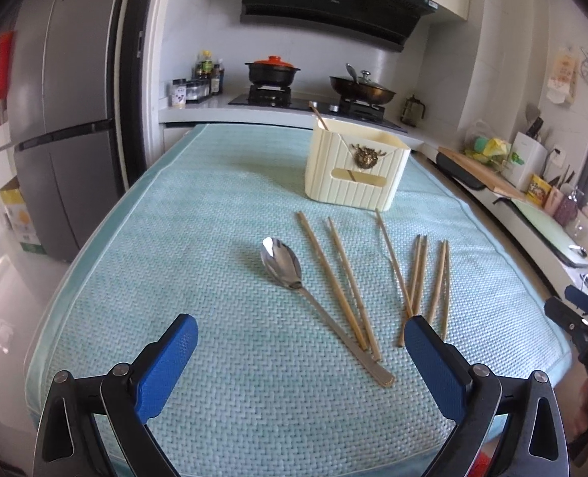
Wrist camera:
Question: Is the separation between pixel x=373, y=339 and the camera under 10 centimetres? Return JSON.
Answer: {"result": false}

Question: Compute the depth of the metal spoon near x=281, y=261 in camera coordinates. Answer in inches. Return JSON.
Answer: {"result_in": 10.6}

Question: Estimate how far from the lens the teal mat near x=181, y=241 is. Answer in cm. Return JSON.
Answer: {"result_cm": 29.9}

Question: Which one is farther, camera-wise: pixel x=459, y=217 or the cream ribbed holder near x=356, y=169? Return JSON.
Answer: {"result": "pixel x=459, y=217"}

